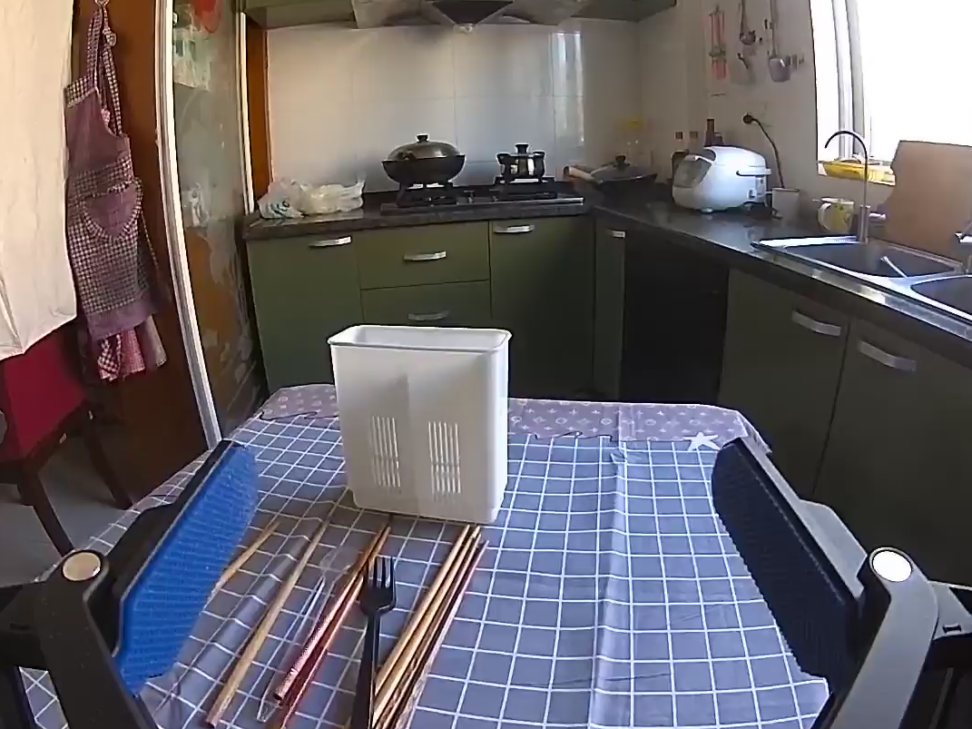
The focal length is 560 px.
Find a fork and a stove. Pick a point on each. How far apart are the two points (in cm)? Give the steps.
Fork: at (378, 594), depth ~ 36.9 cm
Stove: at (550, 192), depth ~ 217.4 cm
Difference across the image ~ 71.9 cm
Depth difference = 217.4 - 36.9 = 180.5 cm
Distance = sqrt(difference across the image**2 + depth difference**2) = sqrt(71.9**2 + 180.5**2) = 194.3 cm
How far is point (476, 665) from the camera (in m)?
0.303
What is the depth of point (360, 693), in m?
0.275
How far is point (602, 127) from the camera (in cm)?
248.6
